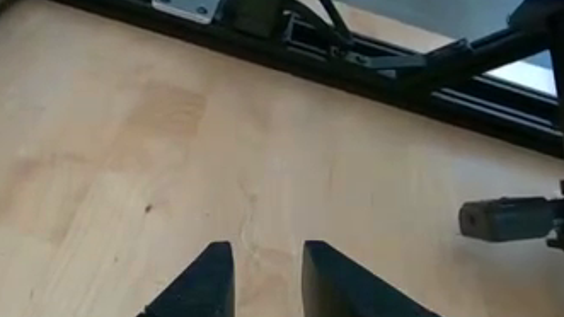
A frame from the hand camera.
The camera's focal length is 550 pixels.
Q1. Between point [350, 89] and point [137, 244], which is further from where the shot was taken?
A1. point [350, 89]

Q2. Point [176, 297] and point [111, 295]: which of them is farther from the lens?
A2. point [111, 295]

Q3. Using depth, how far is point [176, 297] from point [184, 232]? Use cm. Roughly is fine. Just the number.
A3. 22

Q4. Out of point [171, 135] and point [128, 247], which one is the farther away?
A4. point [171, 135]

